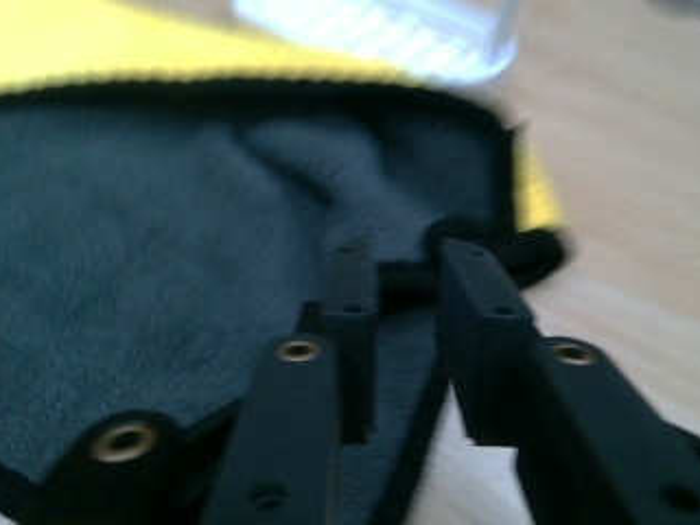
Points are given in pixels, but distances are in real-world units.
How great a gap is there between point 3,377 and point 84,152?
0.10m

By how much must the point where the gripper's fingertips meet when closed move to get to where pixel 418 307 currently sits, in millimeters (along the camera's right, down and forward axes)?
(10, 8, 45)

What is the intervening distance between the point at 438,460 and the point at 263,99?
159mm

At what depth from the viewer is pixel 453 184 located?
0.561ft

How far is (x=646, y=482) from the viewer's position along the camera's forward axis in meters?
0.04

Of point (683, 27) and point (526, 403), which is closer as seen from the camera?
point (526, 403)

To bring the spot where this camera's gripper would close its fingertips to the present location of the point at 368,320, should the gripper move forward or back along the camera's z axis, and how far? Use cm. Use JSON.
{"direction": "back", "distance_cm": 3.8}

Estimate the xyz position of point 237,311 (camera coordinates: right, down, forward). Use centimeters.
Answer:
(-3.8, 1.7, 16.1)

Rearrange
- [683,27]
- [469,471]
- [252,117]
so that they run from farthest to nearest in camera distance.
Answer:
[683,27] > [252,117] > [469,471]

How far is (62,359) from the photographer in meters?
0.15

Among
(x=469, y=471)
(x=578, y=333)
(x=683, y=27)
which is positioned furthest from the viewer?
(x=683, y=27)

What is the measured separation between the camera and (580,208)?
0.20 m

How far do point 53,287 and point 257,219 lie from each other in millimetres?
72

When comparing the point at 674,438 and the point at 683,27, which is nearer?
the point at 674,438

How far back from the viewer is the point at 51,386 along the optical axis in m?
0.14

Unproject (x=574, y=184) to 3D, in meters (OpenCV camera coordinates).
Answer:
(0.098, -0.034, 0.203)

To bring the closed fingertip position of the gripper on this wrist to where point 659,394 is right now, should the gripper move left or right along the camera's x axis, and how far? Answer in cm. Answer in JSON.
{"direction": "right", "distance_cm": 8.8}

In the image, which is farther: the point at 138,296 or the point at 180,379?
the point at 138,296

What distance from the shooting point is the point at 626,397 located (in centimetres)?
5.8

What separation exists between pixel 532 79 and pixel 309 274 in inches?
6.60

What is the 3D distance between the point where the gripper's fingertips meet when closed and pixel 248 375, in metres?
0.06

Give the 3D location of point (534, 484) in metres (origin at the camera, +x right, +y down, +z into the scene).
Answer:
(0.026, 0.031, 0.066)

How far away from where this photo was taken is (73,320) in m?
0.16

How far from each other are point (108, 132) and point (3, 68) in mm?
66

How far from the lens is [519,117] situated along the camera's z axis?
0.23 metres

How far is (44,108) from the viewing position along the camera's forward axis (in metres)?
0.21
